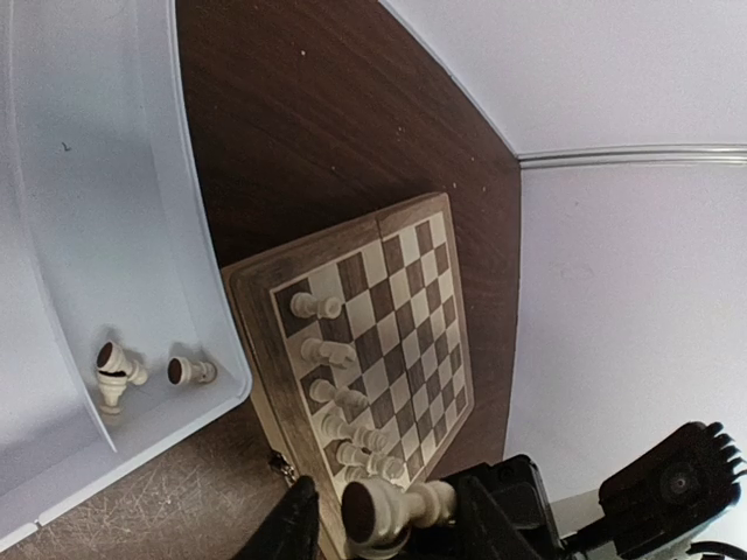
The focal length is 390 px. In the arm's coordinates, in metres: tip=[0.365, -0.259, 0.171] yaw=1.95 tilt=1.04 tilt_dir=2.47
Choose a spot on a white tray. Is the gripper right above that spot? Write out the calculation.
White tray: at (107, 257)
Going straight down, the gripper lands at: (382, 493)
Gap right in the picture ≈ -0.022 m
Gap up in the picture ≈ 0.071 m
Picture right, in the arm's axes = (cos(yaw), sin(yaw)) = (cos(1.95), sin(1.95)) = (-0.370, 0.929)
Picture up, in the arm's axes = (-sin(yaw), cos(yaw)) = (-0.929, -0.370)
Move = gap right * picture right + gap up * picture up = -0.022 * (-0.370, 0.929) + 0.071 * (-0.929, -0.370) = (-0.058, -0.047) m
Target = tip + move = (0.365, -0.259) + (-0.058, -0.047) = (0.307, -0.306) m
Length of the move = sqrt((-0.058)^2 + (-0.047)^2) = 0.075 m
Lined up (within 0.02 m)? 0.075 >= 0.02, so no
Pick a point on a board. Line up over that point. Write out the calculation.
Board: at (388, 263)
Going straight down, the gripper lands at: (382, 493)
Gap right in the picture ≈ 0.196 m
Gap up in the picture ≈ 0.082 m
Picture right, in the arm's axes = (cos(yaw), sin(yaw)) = (cos(1.95), sin(1.95)) = (-0.370, 0.929)
Picture up, in the arm's axes = (-sin(yaw), cos(yaw)) = (-0.929, -0.370)
Move = gap right * picture right + gap up * picture up = 0.196 * (-0.370, 0.929) + 0.082 * (-0.929, -0.370) = (-0.149, 0.152) m
Target = tip + move = (0.365, -0.259) + (-0.149, 0.152) = (0.216, -0.107) m
Length of the move = sqrt((-0.149)^2 + 0.152^2) = 0.213 m
Lined up to begin with (within 0.02 m)? 0.213 >= 0.02, so no
